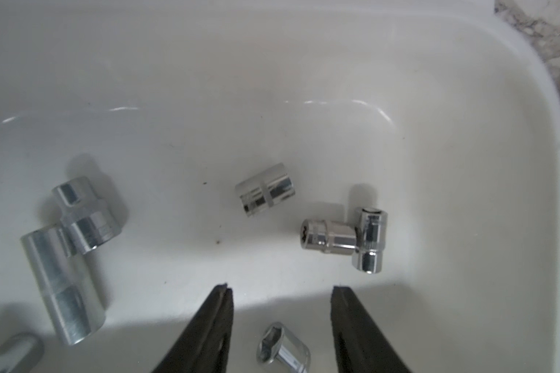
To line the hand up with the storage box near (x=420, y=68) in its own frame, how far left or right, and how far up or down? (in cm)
In gripper coordinates, pointing the fingers straight at the storage box near (x=420, y=68) calls for a shift of 5.2 cm right and 7.5 cm up.

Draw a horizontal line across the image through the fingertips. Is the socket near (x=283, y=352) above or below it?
In the image, the socket near (x=283, y=352) is below the fingertips.

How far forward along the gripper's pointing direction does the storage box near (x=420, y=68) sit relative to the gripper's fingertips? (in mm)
It's 33 mm.

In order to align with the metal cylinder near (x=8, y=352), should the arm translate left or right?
Left, judging by the image.

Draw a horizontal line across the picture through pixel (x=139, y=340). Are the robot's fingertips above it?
Yes.

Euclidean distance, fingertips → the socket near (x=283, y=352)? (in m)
0.059 m, roughly.

